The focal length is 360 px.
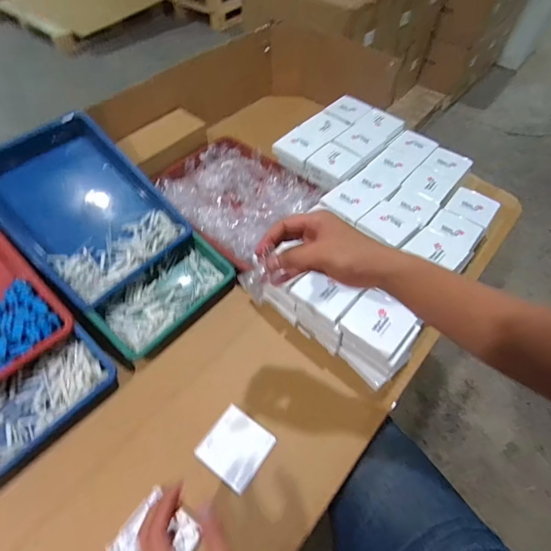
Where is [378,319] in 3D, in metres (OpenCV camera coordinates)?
(0.153, 0.065, 0.531)

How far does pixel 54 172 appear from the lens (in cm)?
66.4

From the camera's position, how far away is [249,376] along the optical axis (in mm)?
580

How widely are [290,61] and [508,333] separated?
95.3cm

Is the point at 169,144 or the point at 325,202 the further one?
the point at 169,144

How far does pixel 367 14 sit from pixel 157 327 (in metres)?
1.469

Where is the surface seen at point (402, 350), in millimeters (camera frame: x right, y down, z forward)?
(184, 108, 517)

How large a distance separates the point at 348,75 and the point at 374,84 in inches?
3.30

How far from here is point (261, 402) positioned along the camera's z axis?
0.562m

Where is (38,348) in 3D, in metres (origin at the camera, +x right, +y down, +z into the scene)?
(-0.358, 0.111, 0.540)

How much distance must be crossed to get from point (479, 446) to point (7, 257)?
1.482 metres

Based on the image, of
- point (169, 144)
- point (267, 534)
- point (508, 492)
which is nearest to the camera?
point (267, 534)

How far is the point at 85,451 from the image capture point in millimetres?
526

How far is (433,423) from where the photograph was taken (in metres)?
1.288

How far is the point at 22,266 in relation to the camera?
56.2 centimetres

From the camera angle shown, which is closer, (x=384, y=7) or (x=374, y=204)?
(x=374, y=204)

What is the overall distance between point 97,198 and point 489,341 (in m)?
0.666

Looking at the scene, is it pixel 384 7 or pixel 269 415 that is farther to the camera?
pixel 384 7

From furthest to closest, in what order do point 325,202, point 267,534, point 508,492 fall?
1. point 508,492
2. point 325,202
3. point 267,534

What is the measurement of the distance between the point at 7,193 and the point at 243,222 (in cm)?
41.6

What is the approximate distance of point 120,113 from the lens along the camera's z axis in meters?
0.792

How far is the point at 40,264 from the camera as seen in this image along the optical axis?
58.4 cm

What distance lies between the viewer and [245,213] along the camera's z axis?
0.777m
